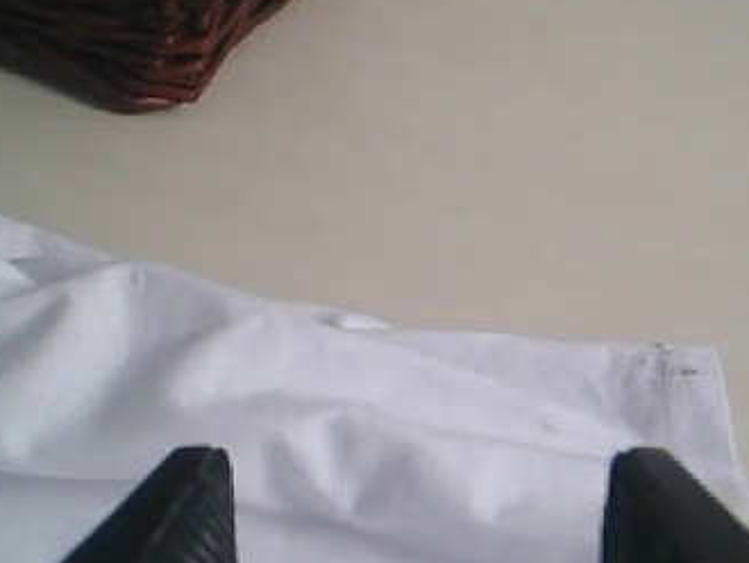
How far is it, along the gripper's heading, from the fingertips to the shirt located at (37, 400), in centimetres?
18 centimetres
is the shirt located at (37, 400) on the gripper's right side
no
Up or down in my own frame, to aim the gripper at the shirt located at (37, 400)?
down
